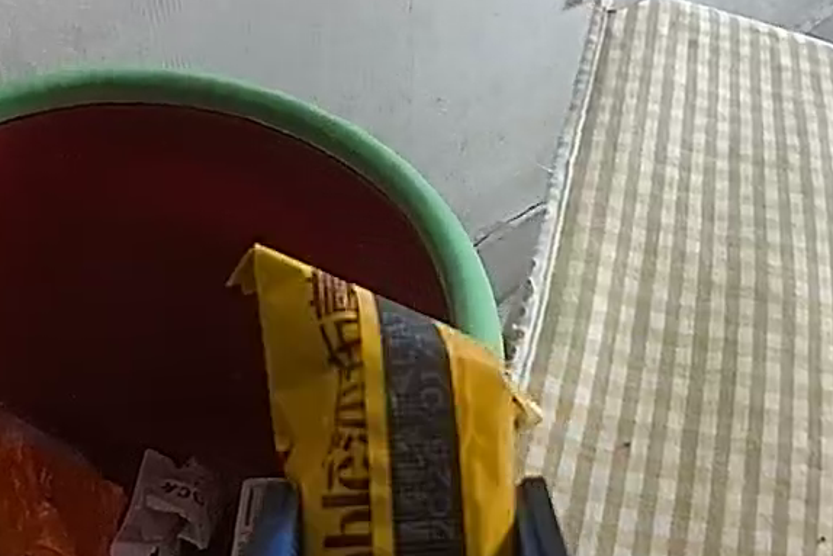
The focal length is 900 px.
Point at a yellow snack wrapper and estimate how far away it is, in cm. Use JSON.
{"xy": [395, 415], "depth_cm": 11.5}
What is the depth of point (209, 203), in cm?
34.0
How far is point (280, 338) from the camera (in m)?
0.125
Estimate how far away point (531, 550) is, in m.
0.103
